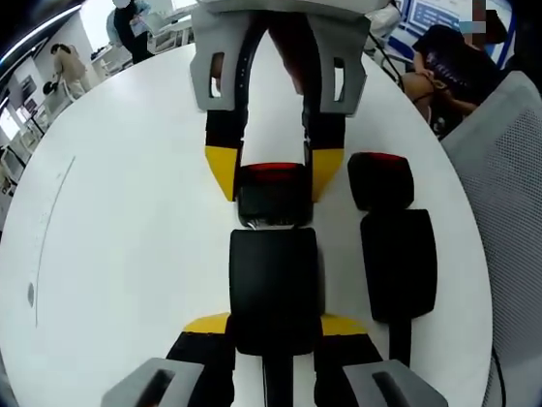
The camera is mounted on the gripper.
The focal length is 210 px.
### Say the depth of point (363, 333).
73 mm

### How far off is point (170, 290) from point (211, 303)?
37 mm

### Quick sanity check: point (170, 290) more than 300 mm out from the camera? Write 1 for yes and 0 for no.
0

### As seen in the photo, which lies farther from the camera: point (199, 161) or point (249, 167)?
point (199, 161)

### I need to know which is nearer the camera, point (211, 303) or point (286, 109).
point (211, 303)

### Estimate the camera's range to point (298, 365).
110 mm

